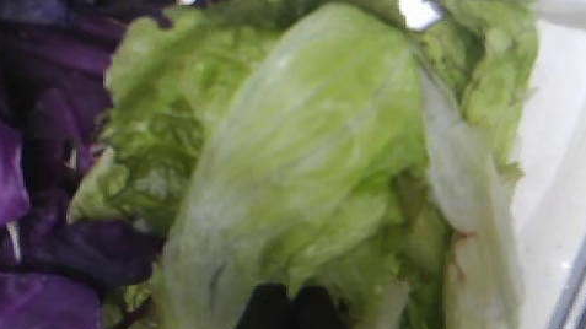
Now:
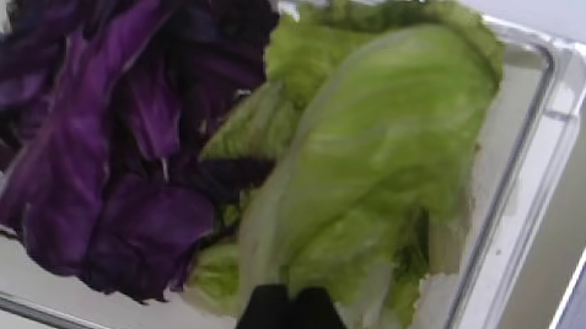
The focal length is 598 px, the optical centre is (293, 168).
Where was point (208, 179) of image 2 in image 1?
[86, 251]
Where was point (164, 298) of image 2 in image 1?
out of view
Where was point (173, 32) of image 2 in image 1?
out of view
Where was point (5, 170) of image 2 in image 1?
out of view
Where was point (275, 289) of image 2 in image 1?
on the gripper
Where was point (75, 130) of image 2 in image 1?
out of view
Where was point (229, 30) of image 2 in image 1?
out of view
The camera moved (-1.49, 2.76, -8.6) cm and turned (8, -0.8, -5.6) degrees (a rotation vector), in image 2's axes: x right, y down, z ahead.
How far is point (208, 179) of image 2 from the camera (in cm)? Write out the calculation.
Match in image 1: (86, 251)
Lens distortion: small
With the camera's turn undone = (86, 251) rotated by (-8, 0.8, 5.6) degrees = (78, 317)
Disparity in y = 317 - 179 = 138 px
Pixels from centre = 317 - 168 = 149 px
Depth = (focal length · move down - pixels from centre · move ahead) / disparity = (598 · 2.76 - 149 · (-8.6)) / 138 = (1650.48 - (-1281.4)) / 138 = 2931.88 / 138 = 21.2 cm
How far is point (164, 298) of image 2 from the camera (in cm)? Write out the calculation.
Match in image 1: out of view, so can't triangulate
Estimated depth ≈ 22.1 cm
